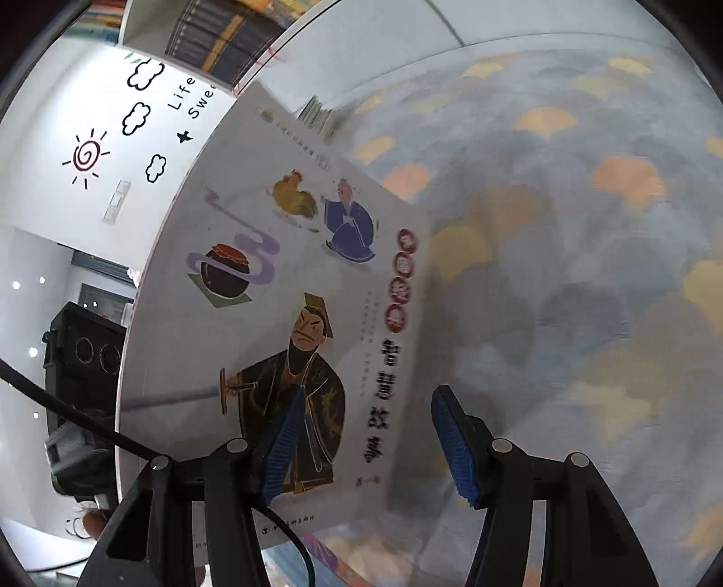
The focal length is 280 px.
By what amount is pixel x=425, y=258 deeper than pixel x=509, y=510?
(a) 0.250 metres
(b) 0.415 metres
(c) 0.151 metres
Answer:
(c)
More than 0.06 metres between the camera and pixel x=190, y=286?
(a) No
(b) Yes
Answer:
(b)
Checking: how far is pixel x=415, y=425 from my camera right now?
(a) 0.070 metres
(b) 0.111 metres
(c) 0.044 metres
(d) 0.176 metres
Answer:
(d)
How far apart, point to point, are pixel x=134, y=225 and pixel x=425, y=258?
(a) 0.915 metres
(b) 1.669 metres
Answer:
(b)
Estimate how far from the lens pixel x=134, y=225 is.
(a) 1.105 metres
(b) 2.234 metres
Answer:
(a)
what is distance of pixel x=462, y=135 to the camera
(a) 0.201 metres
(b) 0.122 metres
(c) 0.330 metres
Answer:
(a)
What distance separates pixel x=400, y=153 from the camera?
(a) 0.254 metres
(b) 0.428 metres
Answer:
(a)
